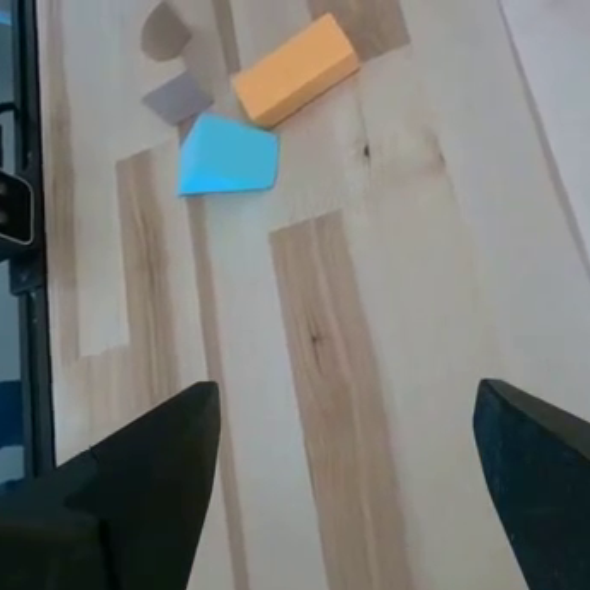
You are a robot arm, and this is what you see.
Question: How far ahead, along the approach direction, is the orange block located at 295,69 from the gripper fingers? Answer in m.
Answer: Still 0.20 m.

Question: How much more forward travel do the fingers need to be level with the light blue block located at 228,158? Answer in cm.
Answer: Still 19 cm.

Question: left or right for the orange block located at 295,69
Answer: Pretty sure it's left.

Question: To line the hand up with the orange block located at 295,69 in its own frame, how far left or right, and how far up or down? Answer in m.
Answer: Aligning the claw with the orange block located at 295,69 in the gripper frame takes 0.01 m to the left and 0.07 m up.

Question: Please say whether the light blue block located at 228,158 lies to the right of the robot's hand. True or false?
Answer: false

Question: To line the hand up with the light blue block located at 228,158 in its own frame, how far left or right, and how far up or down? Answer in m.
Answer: The gripper should go 0.05 m to the left and 0.03 m up.

